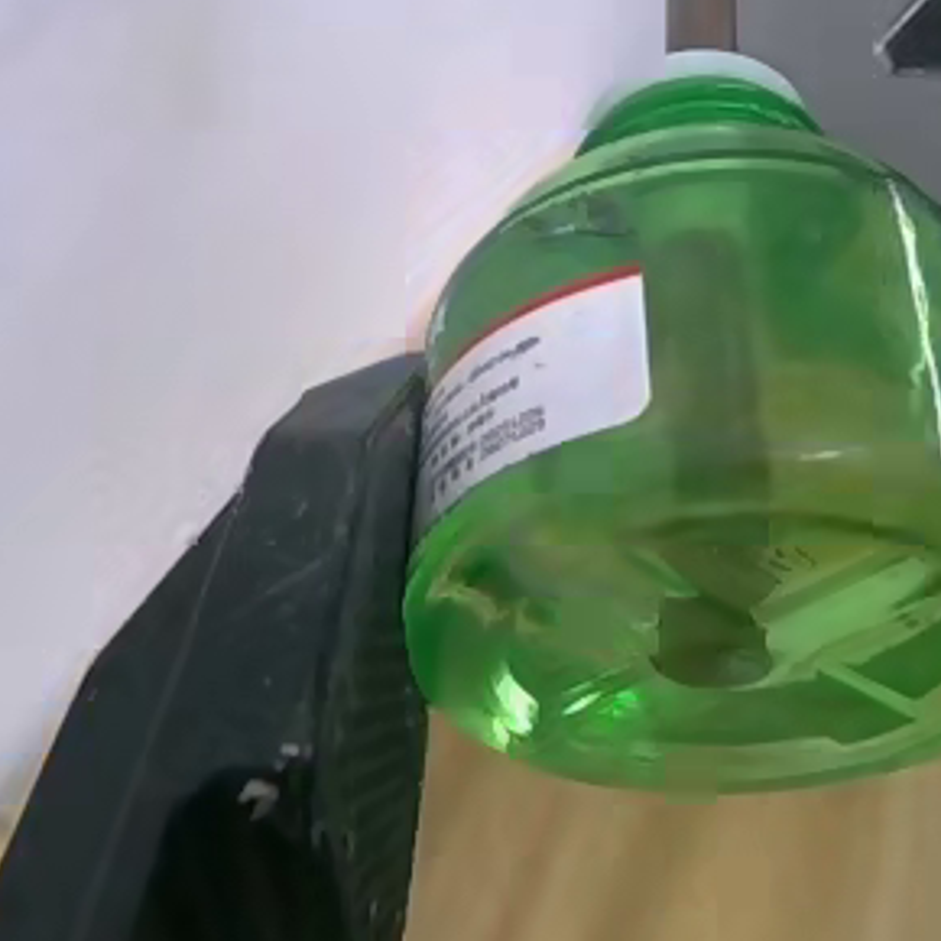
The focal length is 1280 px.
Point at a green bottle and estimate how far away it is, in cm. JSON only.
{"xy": [747, 530], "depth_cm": 6.9}
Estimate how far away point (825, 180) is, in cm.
8.5
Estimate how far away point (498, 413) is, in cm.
7.4
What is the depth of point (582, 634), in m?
0.08
